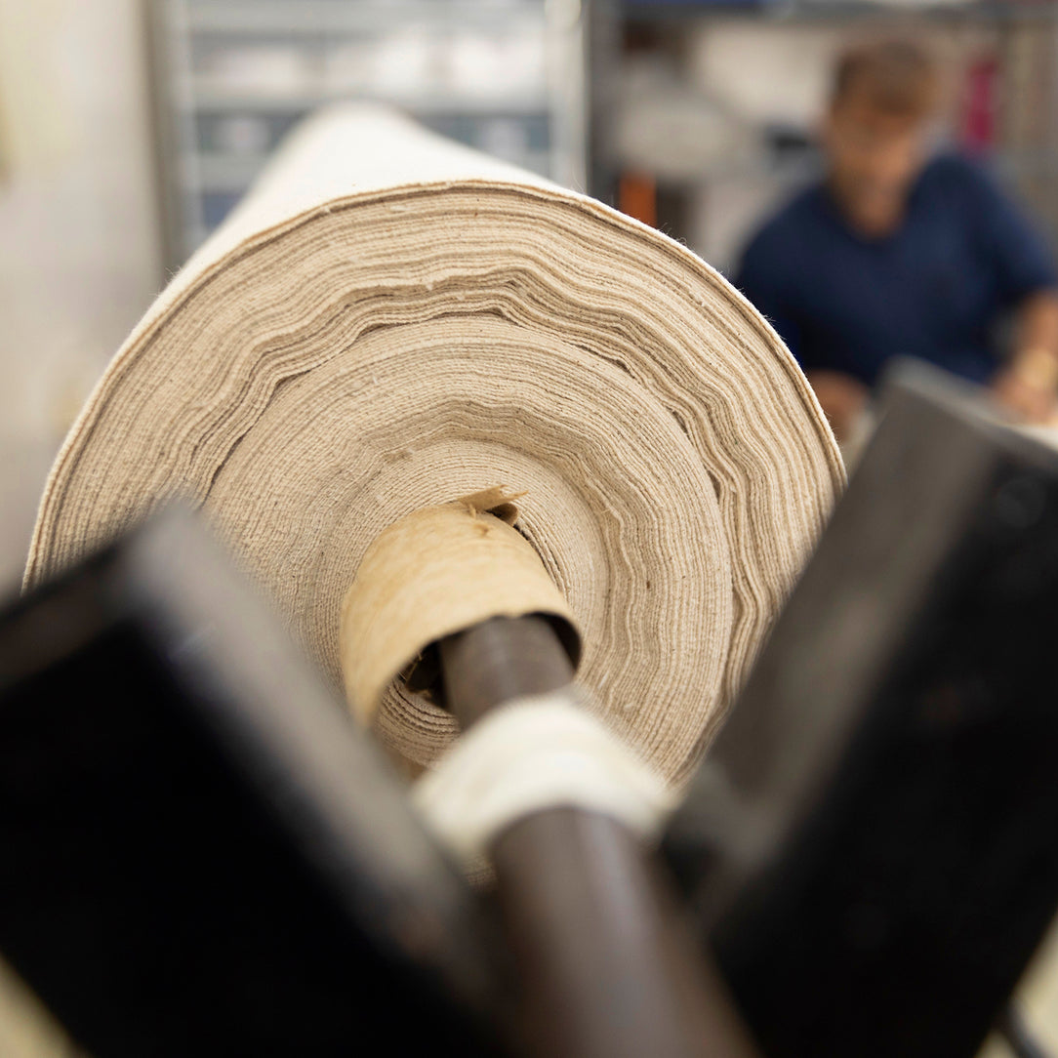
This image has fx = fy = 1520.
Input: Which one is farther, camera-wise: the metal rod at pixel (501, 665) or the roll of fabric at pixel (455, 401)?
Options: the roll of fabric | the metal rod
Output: the roll of fabric
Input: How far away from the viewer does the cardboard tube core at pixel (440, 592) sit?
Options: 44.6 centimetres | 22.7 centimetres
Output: 44.6 centimetres
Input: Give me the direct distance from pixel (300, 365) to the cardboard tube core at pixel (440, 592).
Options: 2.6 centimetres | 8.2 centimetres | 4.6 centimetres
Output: 8.2 centimetres
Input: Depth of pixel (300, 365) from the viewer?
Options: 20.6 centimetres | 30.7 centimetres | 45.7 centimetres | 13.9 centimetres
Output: 45.7 centimetres
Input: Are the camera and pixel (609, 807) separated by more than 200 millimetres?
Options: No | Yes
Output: Yes
